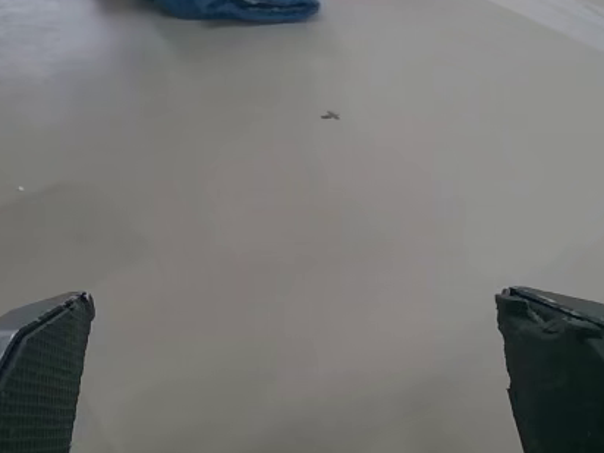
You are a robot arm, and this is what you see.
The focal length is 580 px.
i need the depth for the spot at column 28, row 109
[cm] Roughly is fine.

26 centimeters

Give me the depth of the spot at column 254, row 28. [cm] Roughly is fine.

33 centimeters

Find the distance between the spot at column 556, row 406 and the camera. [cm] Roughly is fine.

8 centimeters

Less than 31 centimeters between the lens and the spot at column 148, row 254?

yes

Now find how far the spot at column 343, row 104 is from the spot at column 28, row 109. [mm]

147 millimeters

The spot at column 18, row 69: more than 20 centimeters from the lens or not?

yes

